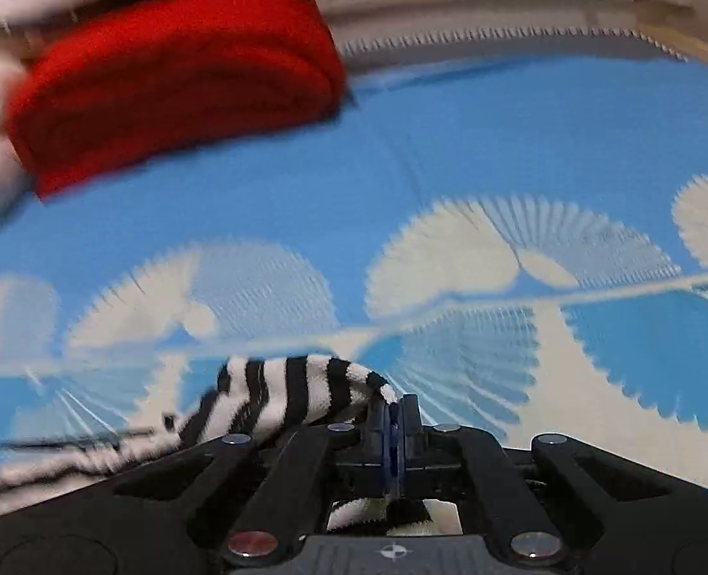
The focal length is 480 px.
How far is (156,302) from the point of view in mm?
451

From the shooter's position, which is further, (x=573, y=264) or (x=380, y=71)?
(x=380, y=71)

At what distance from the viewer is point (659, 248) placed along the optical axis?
36.9 cm

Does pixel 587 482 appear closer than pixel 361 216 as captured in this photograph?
Yes

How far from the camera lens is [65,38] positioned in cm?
67.6

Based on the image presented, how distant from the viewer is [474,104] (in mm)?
694

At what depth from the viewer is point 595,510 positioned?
0.194 feet

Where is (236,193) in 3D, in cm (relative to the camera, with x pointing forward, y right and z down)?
(59.7, -15.2, -12.0)

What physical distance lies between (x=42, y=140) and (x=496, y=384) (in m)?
0.805

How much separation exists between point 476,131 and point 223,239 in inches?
14.22

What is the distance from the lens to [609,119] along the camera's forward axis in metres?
0.592

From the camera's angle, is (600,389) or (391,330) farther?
(391,330)

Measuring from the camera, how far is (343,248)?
1.501ft

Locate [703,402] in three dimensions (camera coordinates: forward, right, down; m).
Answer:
(0.248, 0.227, 0.076)

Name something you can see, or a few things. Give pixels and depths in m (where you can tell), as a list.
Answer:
- striped garment (285, 394)
- bedspread (529, 149): 0.549 m
- folded red knit (175, 72): 0.632 m

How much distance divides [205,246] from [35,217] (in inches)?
18.00

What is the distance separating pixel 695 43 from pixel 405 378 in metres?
1.128

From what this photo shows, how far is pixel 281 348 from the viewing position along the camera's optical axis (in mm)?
369
